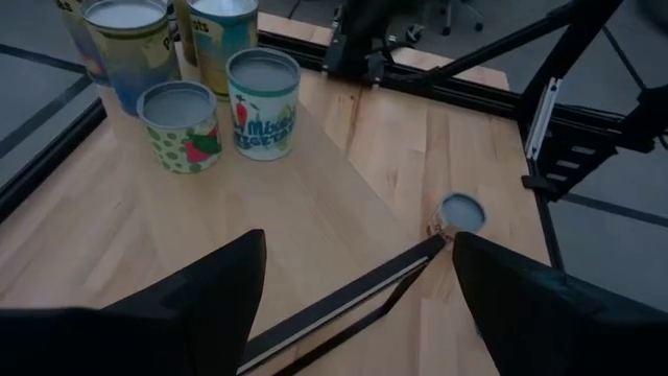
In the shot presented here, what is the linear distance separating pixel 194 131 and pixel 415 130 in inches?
17.65

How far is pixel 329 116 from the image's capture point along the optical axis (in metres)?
0.617

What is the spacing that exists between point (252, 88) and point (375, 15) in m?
0.405

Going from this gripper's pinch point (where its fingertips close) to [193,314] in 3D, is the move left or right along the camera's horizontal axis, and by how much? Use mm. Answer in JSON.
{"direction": "left", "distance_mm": 36}

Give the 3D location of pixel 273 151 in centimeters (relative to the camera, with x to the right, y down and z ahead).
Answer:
(-6.1, -3.9, 33.0)

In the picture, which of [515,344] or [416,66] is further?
[416,66]

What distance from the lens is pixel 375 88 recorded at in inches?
27.44

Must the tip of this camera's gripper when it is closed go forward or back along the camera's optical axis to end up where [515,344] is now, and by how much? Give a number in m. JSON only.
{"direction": "back", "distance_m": 0.031}

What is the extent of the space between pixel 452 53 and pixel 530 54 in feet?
1.899

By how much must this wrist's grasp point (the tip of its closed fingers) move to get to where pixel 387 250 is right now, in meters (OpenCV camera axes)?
(0.034, 0.031, 0.183)

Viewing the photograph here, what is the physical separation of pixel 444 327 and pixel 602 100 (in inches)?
117.08

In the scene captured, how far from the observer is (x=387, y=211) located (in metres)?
0.320

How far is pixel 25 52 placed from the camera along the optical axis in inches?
73.75

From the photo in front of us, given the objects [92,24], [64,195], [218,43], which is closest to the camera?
[92,24]

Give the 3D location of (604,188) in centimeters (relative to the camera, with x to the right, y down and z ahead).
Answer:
(156.5, -1.9, 194.7)

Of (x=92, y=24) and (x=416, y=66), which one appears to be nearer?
(x=92, y=24)

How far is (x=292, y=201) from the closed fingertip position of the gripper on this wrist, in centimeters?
20.6

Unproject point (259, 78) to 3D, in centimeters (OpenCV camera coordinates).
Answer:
(-6.9, -10.0, 30.0)

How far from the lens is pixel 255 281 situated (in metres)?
0.093

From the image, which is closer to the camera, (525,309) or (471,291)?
(525,309)

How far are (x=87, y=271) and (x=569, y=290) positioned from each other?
46.5 cm

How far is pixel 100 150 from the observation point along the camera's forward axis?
49.1 centimetres

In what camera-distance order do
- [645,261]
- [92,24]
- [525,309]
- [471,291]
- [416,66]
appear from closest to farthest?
[525,309]
[471,291]
[92,24]
[416,66]
[645,261]

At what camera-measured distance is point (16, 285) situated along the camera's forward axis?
362 millimetres

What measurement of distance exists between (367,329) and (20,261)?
0.403 meters

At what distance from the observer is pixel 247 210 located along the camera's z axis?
29.4 cm

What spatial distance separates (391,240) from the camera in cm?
30.0
